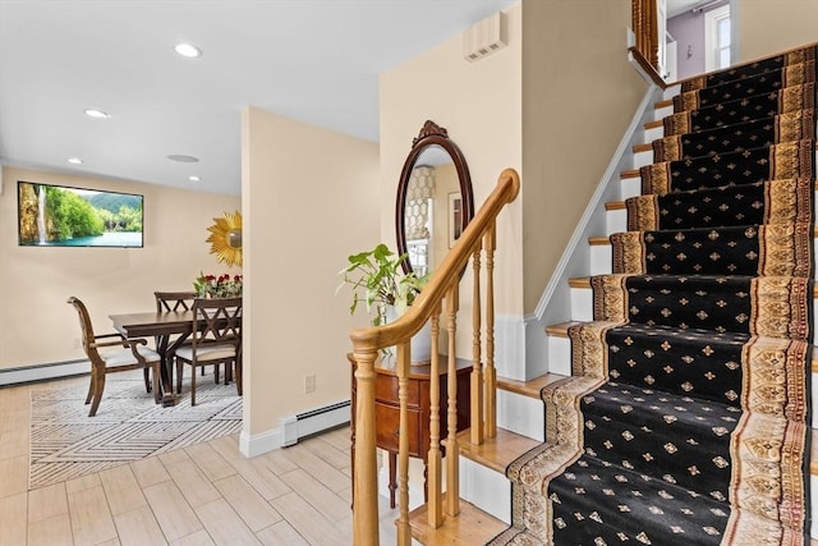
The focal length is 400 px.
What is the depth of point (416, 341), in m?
1.793
